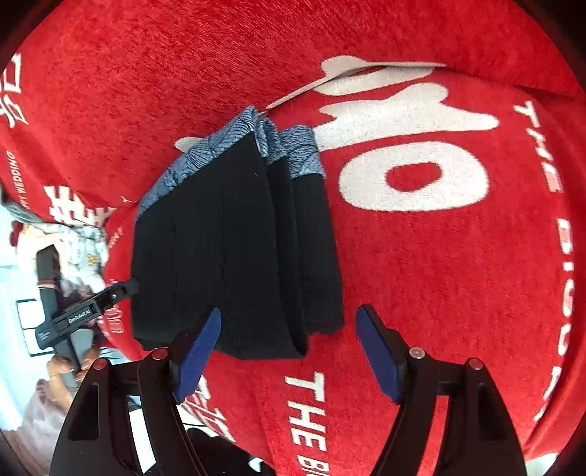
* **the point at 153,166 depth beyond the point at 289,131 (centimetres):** 12
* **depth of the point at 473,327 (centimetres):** 11
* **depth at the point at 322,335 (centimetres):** 17
